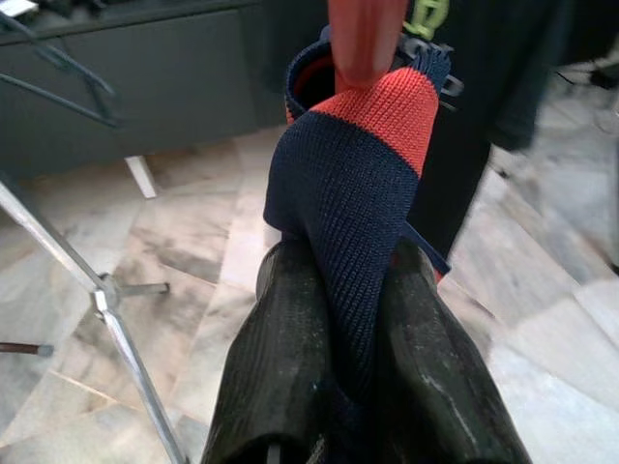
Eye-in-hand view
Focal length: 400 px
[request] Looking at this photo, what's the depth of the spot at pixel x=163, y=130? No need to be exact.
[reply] It's roughly 102 centimeters from the lens.
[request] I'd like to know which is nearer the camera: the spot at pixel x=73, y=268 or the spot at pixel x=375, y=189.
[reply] I'd say the spot at pixel x=375, y=189.
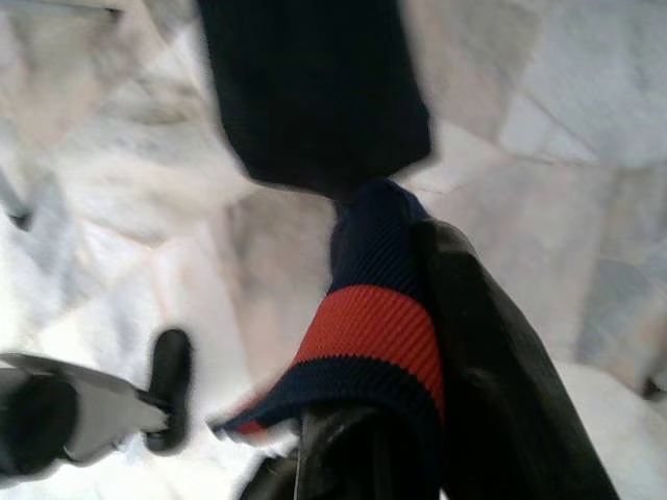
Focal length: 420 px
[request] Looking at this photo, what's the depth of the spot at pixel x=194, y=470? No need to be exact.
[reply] It's roughly 66 centimeters from the lens.
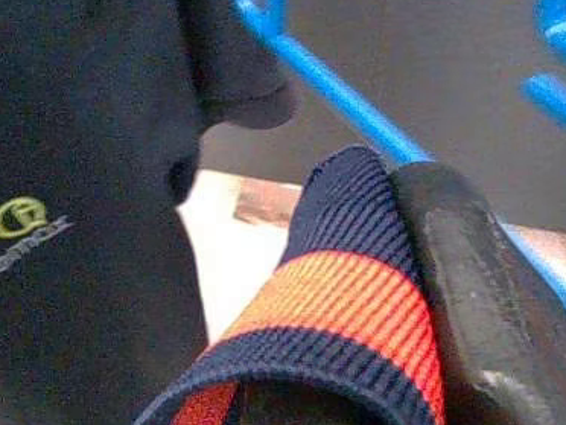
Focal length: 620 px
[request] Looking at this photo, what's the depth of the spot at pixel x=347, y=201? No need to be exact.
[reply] It's roughly 8 centimeters from the lens.
